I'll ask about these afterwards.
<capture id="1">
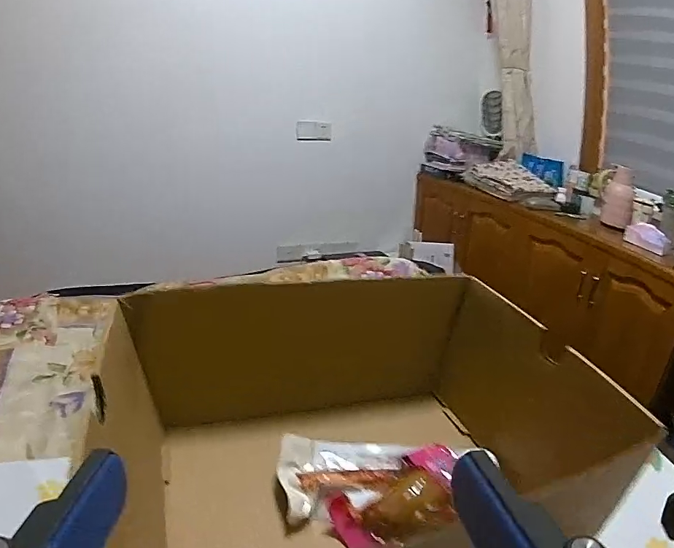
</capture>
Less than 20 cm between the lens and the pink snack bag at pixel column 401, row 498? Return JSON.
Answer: {"estimate": false}
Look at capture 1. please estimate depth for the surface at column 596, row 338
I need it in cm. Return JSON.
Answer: {"estimate_cm": 136}
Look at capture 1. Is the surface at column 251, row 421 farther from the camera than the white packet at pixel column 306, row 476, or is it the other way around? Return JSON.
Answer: {"estimate": "surface at column 251, row 421"}
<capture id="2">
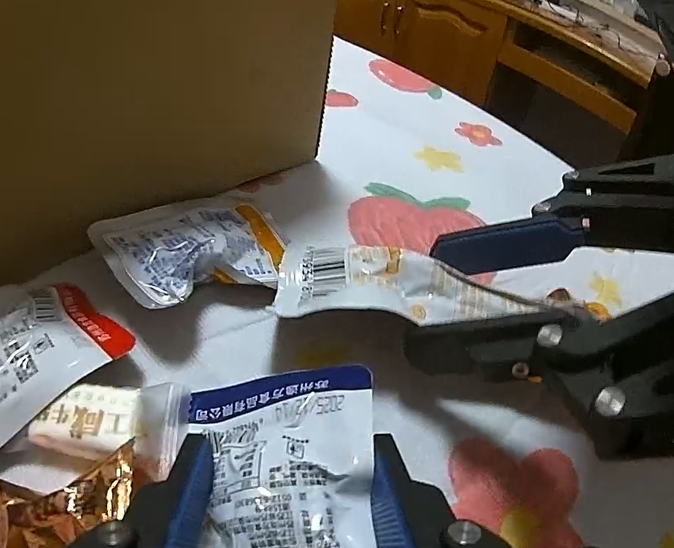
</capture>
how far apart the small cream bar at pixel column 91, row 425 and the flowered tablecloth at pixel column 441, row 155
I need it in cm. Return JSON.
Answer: {"estimate_cm": 26}
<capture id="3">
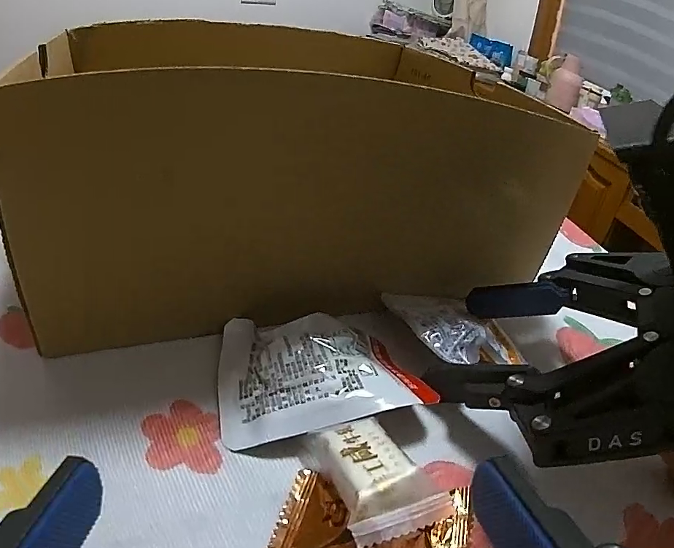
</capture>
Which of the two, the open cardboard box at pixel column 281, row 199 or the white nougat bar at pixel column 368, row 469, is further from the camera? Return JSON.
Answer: {"estimate": "open cardboard box"}
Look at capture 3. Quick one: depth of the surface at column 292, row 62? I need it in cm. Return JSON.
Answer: {"estimate_cm": 36}
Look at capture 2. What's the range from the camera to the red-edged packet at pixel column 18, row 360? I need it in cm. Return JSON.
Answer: {"estimate_cm": 12}
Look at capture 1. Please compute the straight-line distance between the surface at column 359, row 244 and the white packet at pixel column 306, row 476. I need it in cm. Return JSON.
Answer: {"estimate_cm": 210}
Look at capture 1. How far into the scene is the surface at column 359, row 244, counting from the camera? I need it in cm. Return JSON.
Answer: {"estimate_cm": 236}
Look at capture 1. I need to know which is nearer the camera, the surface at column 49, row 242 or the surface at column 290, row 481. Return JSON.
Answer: {"estimate": "surface at column 290, row 481"}
